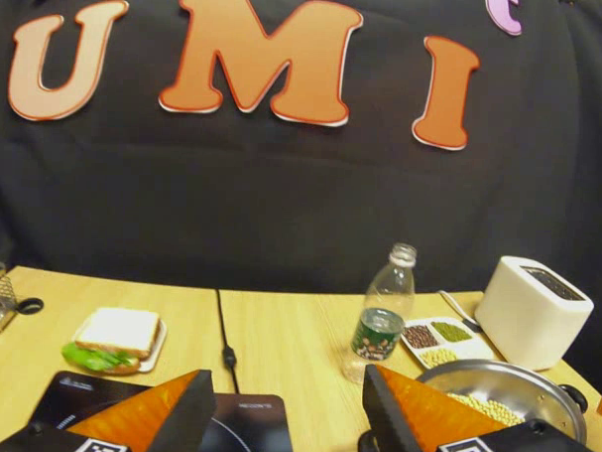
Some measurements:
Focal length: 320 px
the camera and the wooden bench at (292, 341) more than 10in apart? Return a boolean. Answer: true
What's the camera depth reading for the surface at (250, 42)? Roughly is fine. Answer: 21in
Which is nearer to the camera, would you say: the surface at (248, 281) or the surface at (311, 129)? Answer: the surface at (311, 129)
i need the depth for the surface at (434, 144)
Roughly is fine. Answer: 27in
Estimate the camera's range to the surface at (33, 193). Roughly is fine. Answer: 21in
How far from the camera would you say the surface at (99, 41) is? Roughly is fine. Answer: 18in
Find the depth of the surface at (413, 115). Roughly is fine. Answer: 25in
How far is the wooden bench at (292, 341) from the surface at (33, 193)? Roughly is fine. Answer: 27in
